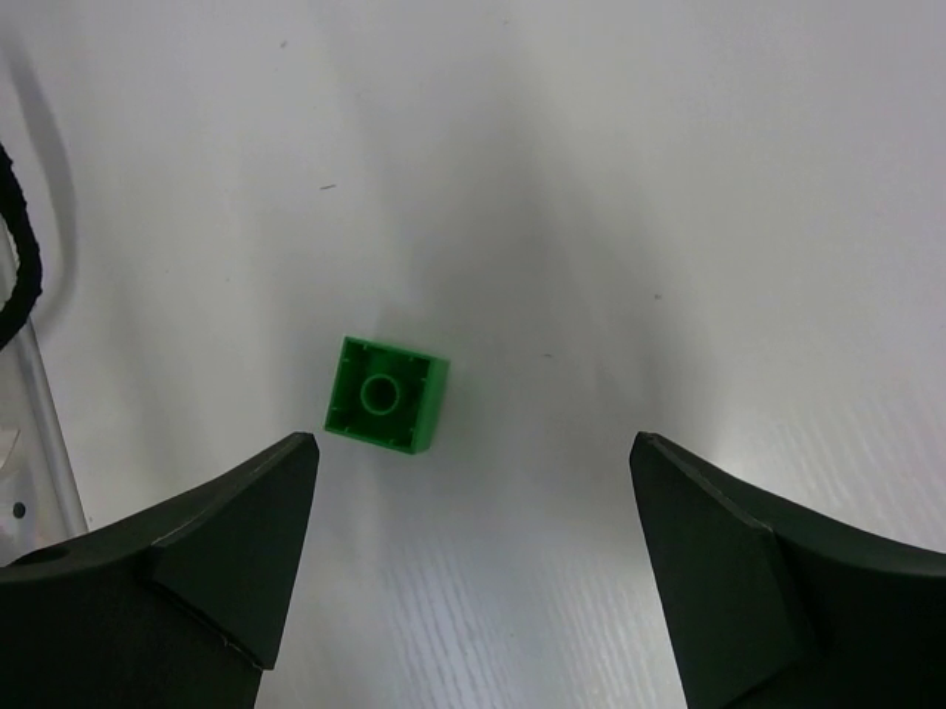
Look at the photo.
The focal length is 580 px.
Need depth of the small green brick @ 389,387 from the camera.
It's roughly 19.2cm from the lens.

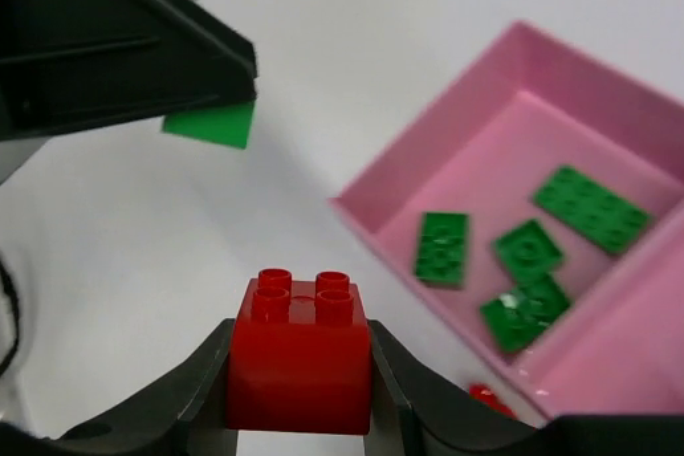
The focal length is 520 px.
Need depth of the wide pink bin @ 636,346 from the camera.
It's roughly 29.5cm from the lens.

